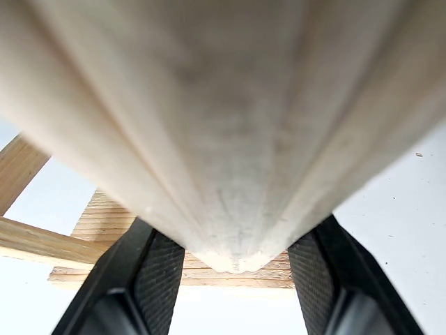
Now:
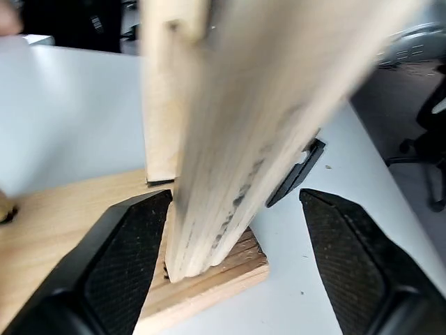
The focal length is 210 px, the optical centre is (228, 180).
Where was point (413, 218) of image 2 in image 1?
out of view
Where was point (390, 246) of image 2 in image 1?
on the gripper
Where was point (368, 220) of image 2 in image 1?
on the gripper
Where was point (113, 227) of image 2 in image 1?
on the gripper
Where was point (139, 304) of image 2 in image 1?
on the gripper
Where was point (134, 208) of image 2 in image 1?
on the gripper
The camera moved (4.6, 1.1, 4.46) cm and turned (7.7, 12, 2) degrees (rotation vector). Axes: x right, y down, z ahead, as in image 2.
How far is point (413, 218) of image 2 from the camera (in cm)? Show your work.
In image 1: out of view, so can't triangulate
Depth ≈ 23.4 cm
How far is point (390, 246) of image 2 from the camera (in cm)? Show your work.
In image 1: it moves with the camera, so can't triangulate
Depth ≈ 5.7 cm
